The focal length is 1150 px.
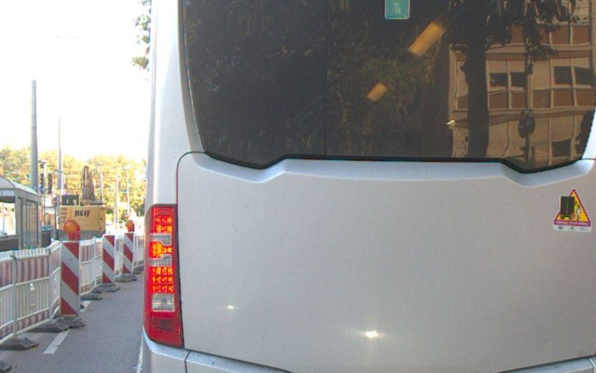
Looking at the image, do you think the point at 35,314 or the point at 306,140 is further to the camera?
the point at 35,314

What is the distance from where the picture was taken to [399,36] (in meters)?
5.75

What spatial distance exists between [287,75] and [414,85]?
64 cm

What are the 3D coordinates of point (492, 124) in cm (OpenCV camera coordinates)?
(96, -29, 573)

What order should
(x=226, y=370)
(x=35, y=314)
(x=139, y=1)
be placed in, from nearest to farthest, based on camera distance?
(x=226, y=370), (x=35, y=314), (x=139, y=1)

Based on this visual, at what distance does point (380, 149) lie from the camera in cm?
571

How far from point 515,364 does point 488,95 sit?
4.20ft

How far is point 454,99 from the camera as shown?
576 cm

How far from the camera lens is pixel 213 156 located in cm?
568

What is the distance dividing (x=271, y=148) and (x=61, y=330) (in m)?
10.7

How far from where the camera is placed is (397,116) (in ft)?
18.8

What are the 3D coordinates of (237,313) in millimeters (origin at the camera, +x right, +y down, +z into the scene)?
(-299, 599, 5663)

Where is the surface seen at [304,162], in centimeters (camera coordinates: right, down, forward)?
(3, -11, 574)

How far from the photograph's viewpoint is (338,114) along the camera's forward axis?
5751 mm

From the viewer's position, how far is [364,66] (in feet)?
18.8

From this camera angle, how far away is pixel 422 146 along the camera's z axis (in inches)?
226

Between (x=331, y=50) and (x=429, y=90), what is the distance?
53 cm

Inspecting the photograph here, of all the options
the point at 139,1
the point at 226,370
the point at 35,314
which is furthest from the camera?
the point at 139,1

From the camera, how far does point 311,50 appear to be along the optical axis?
575 centimetres

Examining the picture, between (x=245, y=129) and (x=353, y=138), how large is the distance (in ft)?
1.78

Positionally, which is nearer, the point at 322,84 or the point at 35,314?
the point at 322,84

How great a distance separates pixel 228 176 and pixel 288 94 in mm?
492
